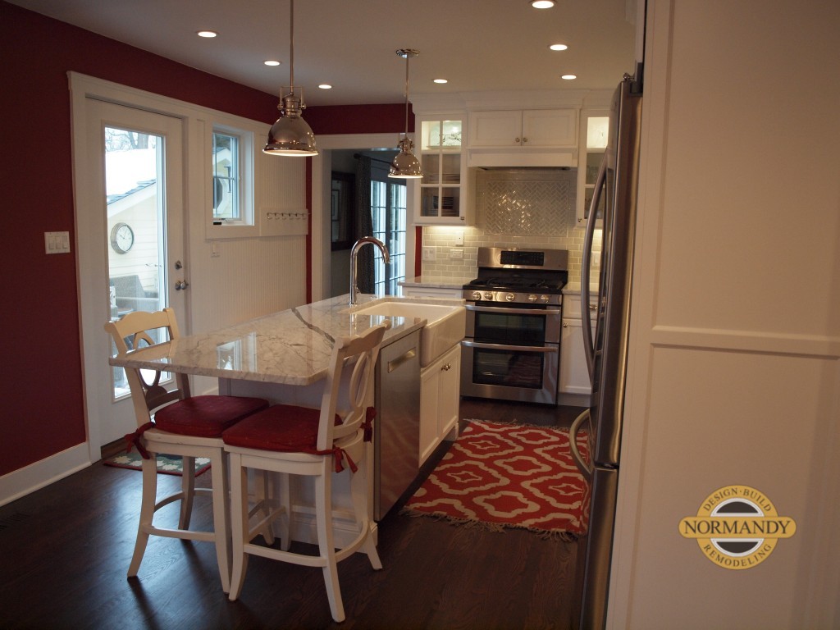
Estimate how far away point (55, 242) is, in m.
3.496
